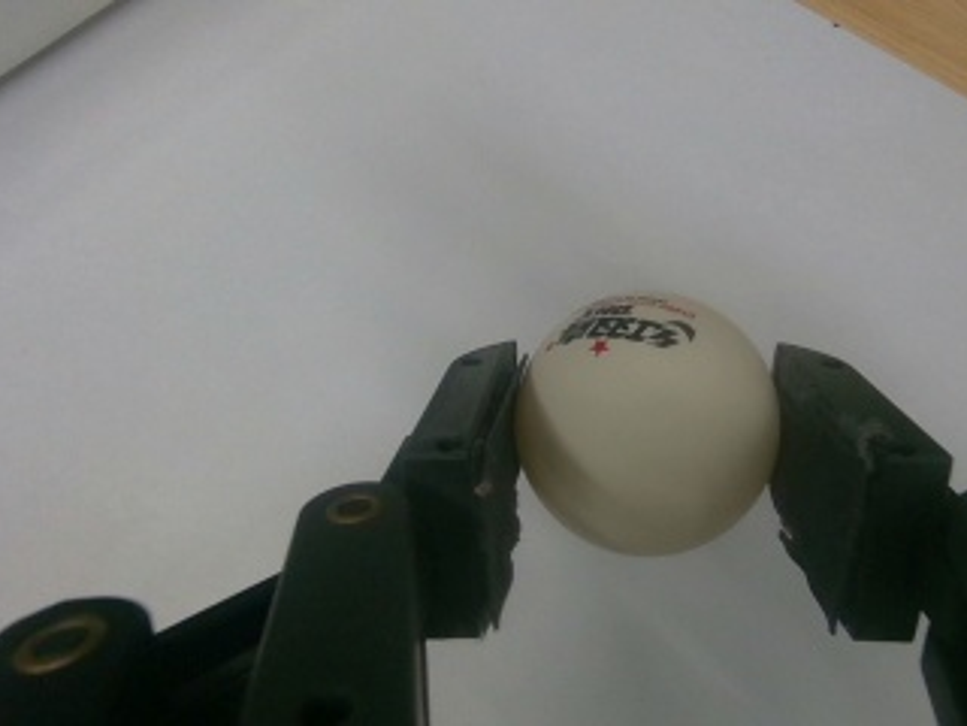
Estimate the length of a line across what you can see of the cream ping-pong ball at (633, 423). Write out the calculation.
Actual size ≈ 3.5 cm
Edge pixels: (515, 423), (778, 423)
Size in the image = 778 − 515 = 263 px
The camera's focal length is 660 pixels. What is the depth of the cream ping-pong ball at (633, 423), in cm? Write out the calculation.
Depth = focal length × actual size / size in the image = 660 × 3.5 / 263 = 8.8 cm
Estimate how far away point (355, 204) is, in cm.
22.9
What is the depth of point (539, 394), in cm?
8.7
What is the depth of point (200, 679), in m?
0.06
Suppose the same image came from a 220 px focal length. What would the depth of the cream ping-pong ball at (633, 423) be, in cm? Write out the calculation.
Depth = focal length × actual size / size in the image = 220 × 3.5 / 263 = 2.9 cm
